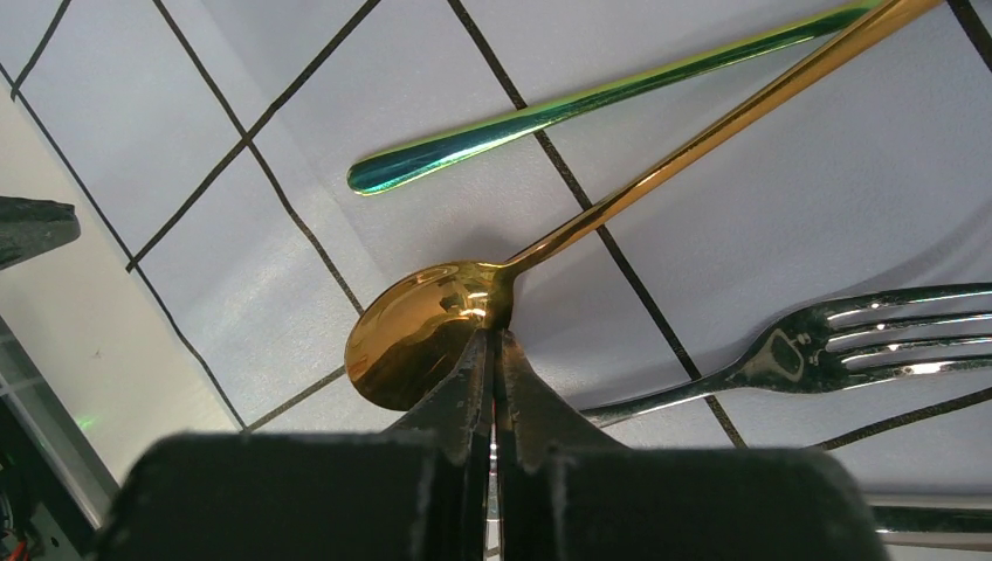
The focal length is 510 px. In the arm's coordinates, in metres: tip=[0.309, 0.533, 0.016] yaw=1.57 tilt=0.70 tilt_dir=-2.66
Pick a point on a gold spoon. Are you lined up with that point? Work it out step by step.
Gold spoon: pixel (449, 300)
Going straight down, the gripper lands at: (498, 334)
Error right in the picture ≈ -0.010 m
Error up in the picture ≈ 0.013 m
Picture right, in the arm's axes = (cos(yaw), sin(yaw)) = (cos(1.57), sin(1.57)) = (0.001, 1.000)
Picture up, in the arm's axes = (-sin(yaw), cos(yaw)) = (-1.000, 0.001)
Move = error right * picture right + error up * picture up = -0.010 * (0.001, 1.000) + 0.013 * (-1.000, 0.001) = (-0.013, -0.010) m
New position = tip + move = (0.309, 0.533) + (-0.013, -0.010) = (0.296, 0.523) m
Length of the move = sqrt((-0.013)^2 + (-0.010)^2) = 0.016 m
Lined up (within 0.02 m)? 0.016 < 0.02, so yes
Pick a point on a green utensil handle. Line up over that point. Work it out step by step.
Green utensil handle: pixel (391, 168)
Going straight down, the gripper lands at: (498, 334)
Error right in the picture ≈ -0.033 m
Error up in the picture ≈ 0.048 m
Picture right, in the arm's axes = (cos(yaw), sin(yaw)) = (cos(1.57), sin(1.57)) = (0.001, 1.000)
Picture up, in the arm's axes = (-sin(yaw), cos(yaw)) = (-1.000, 0.001)
Move = error right * picture right + error up * picture up = -0.033 * (0.001, 1.000) + 0.048 * (-1.000, 0.001) = (-0.048, -0.033) m
New position = tip + move = (0.309, 0.533) + (-0.048, -0.033) = (0.261, 0.500) m
Length of the move = sqrt((-0.048)^2 + (-0.033)^2) = 0.058 m
Lined up already (within 0.02 m)? 0.058 >= 0.02, so no
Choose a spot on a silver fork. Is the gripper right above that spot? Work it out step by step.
Silver fork: pixel (790, 365)
Going straight down, the gripper lands at: (498, 334)
Error right in the picture ≈ 0.077 m
Error up in the picture ≈ 0.003 m
Picture right, in the arm's axes = (cos(yaw), sin(yaw)) = (cos(1.57), sin(1.57)) = (0.001, 1.000)
Picture up, in the arm's axes = (-sin(yaw), cos(yaw)) = (-1.000, 0.001)
Move = error right * picture right + error up * picture up = 0.077 * (0.001, 1.000) + 0.003 * (-1.000, 0.001) = (-0.003, 0.077) m
New position = tip + move = (0.309, 0.533) + (-0.003, 0.077) = (0.306, 0.610) m
Length of the move = sqrt((-0.003)^2 + 0.077^2) = 0.077 m
Lined up (within 0.02 m)? 0.077 >= 0.02, so no
